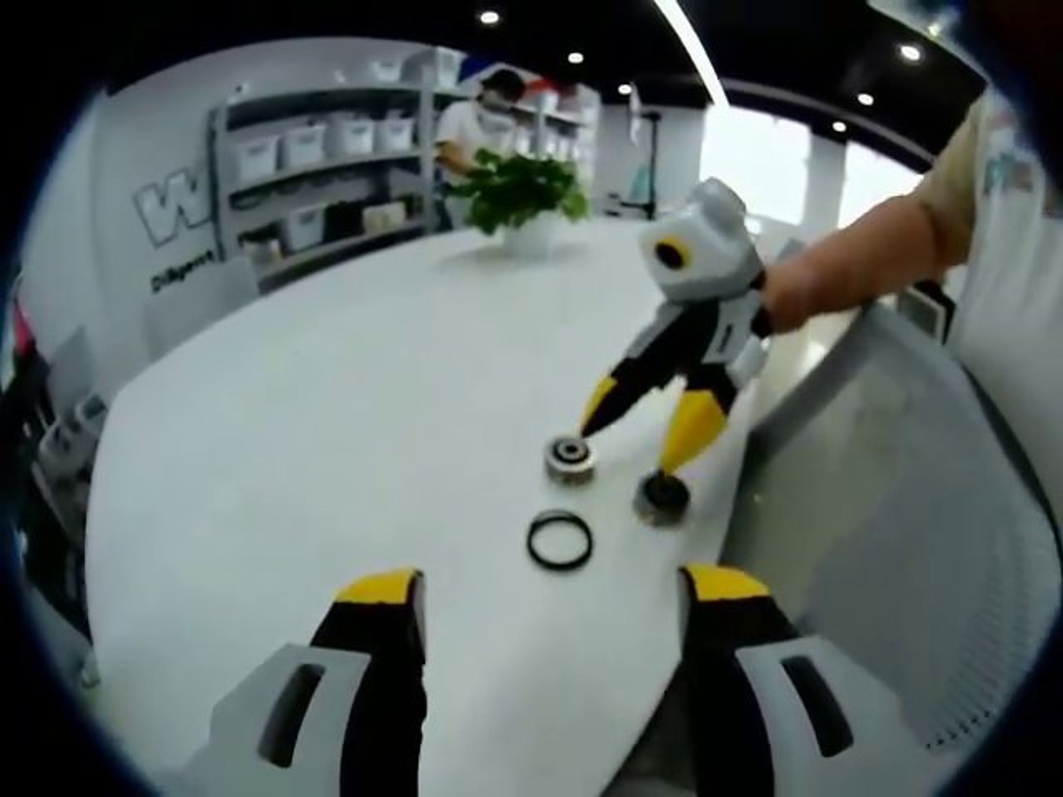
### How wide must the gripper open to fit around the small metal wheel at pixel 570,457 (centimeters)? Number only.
3.7

